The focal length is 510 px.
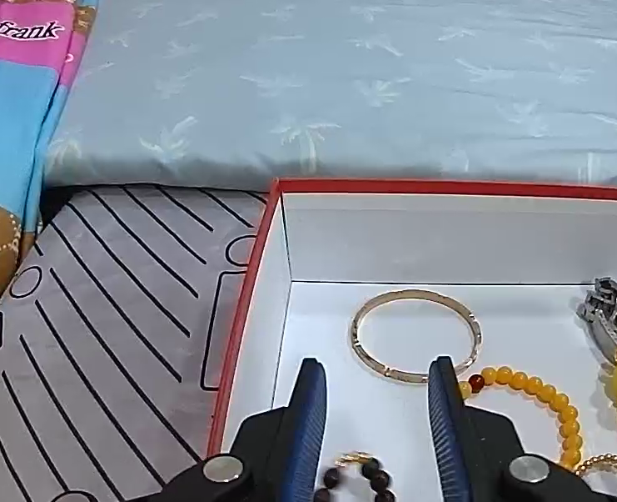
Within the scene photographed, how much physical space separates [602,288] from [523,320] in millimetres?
49

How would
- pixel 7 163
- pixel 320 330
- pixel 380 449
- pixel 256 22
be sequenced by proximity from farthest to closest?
1. pixel 256 22
2. pixel 7 163
3. pixel 320 330
4. pixel 380 449

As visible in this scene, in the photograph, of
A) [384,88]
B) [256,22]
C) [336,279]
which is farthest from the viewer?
[256,22]

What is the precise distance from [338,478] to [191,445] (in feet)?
0.209

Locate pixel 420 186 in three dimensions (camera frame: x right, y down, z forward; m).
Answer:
(0.051, -0.029, 0.228)

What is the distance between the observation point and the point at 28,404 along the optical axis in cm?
21.8

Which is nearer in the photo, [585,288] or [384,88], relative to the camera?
[585,288]

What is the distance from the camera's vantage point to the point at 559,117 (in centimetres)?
32.7

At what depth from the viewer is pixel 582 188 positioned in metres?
0.220

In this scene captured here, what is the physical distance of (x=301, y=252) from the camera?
25.9cm

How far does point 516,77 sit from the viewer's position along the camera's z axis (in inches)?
14.80

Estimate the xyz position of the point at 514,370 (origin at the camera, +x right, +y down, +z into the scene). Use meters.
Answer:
(0.095, 0.056, 0.219)

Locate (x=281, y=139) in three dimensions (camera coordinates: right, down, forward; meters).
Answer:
(-0.017, -0.068, 0.312)

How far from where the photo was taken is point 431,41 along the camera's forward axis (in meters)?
0.431

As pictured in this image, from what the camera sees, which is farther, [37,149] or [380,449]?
[37,149]

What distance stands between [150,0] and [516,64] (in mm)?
457

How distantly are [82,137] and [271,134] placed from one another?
138 mm

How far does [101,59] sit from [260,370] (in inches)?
14.69

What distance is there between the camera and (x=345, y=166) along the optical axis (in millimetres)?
297

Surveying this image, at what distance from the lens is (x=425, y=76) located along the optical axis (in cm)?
37.5

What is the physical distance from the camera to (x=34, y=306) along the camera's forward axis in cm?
26.7

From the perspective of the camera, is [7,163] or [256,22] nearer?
[7,163]

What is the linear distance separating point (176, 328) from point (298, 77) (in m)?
0.221
